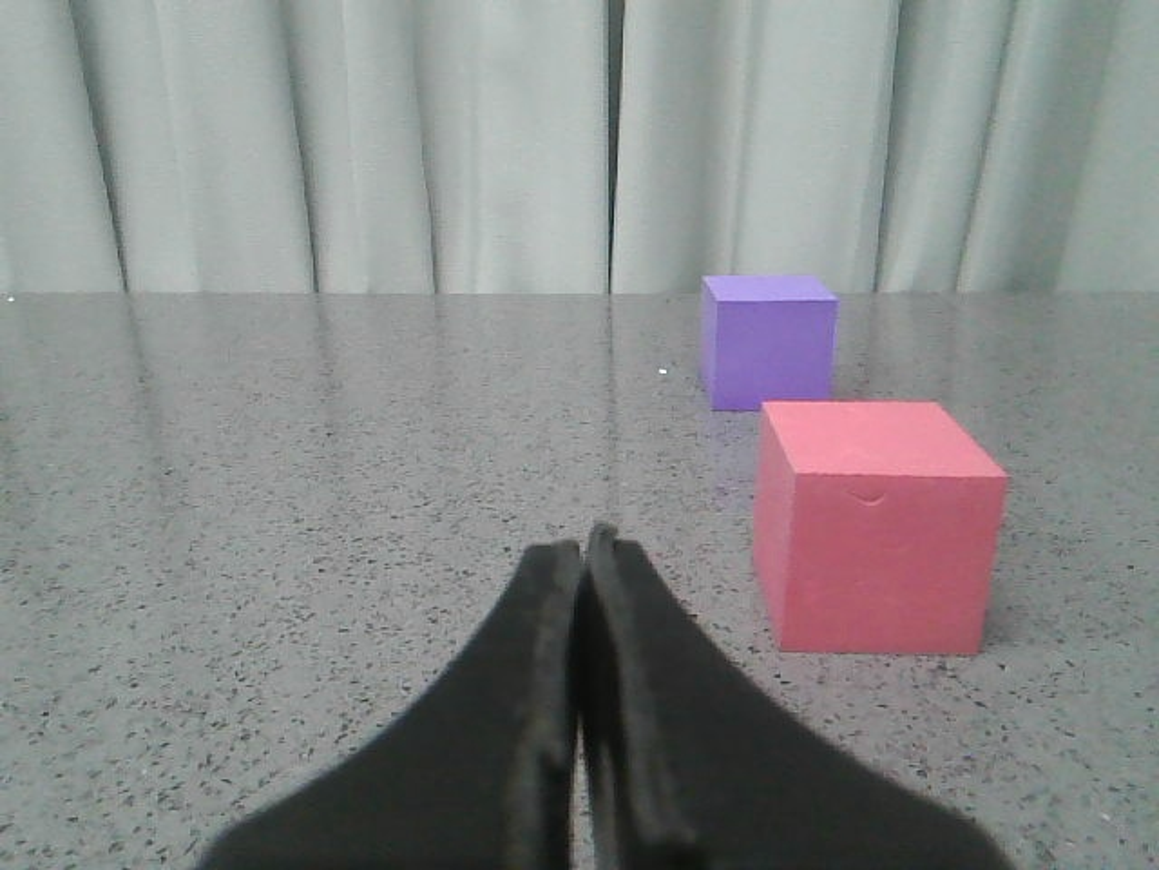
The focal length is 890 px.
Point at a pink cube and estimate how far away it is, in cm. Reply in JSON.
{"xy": [879, 497], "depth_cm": 25.6}
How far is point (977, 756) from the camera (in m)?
0.232
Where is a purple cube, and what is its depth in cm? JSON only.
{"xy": [766, 325], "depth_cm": 45.1}
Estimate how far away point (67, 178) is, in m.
0.701
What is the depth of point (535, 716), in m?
0.075
